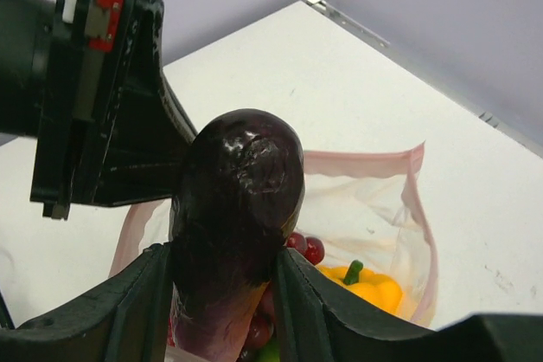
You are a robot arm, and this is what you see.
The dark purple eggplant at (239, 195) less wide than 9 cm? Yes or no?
Yes.
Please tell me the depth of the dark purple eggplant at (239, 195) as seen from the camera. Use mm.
115 mm.
